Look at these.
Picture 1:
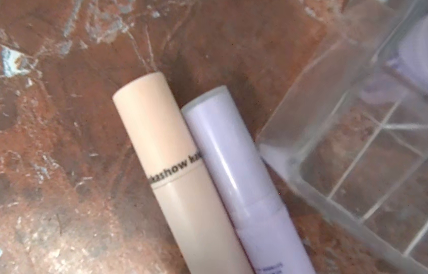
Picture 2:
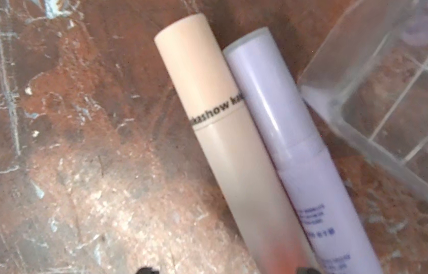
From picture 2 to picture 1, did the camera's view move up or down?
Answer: up
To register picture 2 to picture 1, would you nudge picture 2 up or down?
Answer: down
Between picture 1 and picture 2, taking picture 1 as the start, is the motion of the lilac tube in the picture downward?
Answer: no
